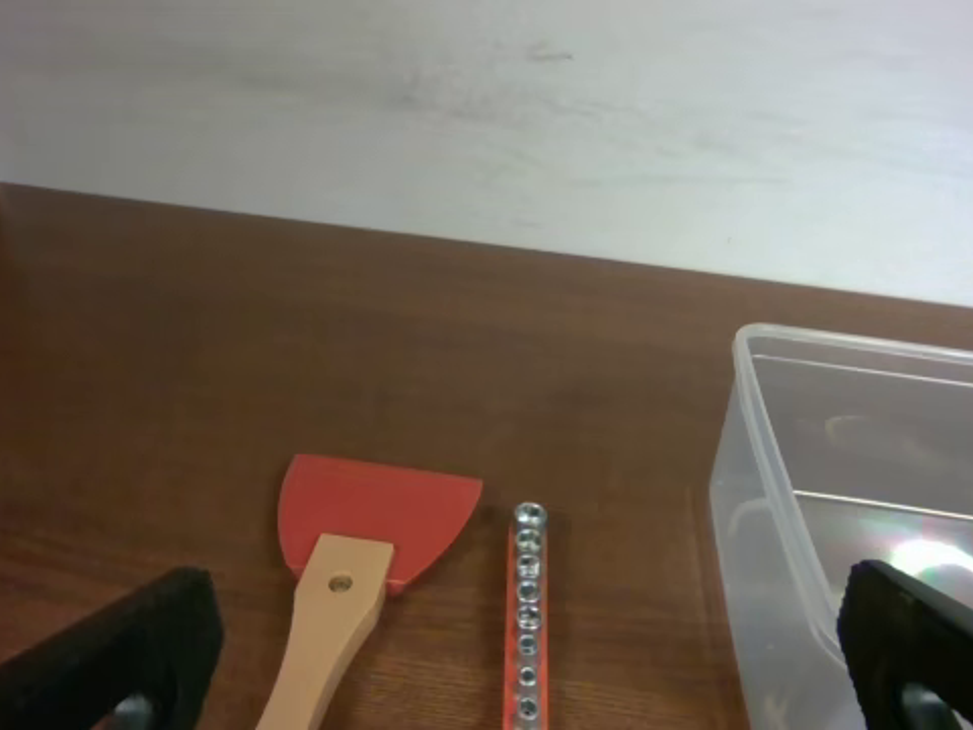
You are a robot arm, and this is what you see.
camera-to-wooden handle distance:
11 inches
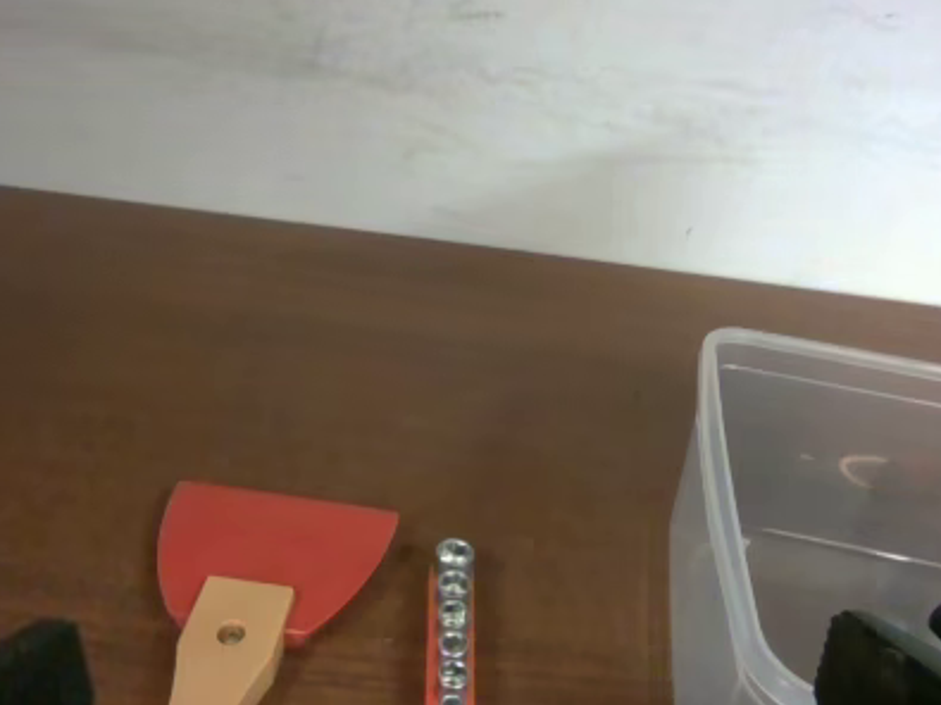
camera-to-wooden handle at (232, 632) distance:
11 inches
